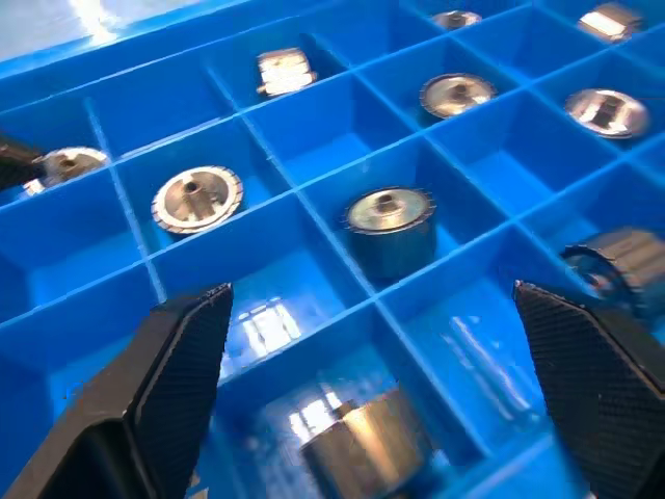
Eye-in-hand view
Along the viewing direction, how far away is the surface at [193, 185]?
About 6.6 inches
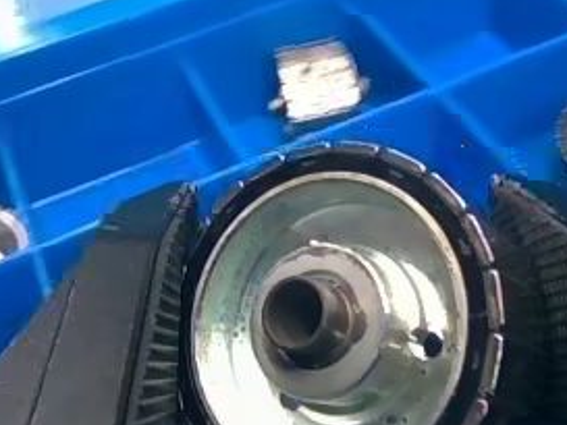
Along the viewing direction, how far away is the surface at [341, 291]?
About 3.1 inches
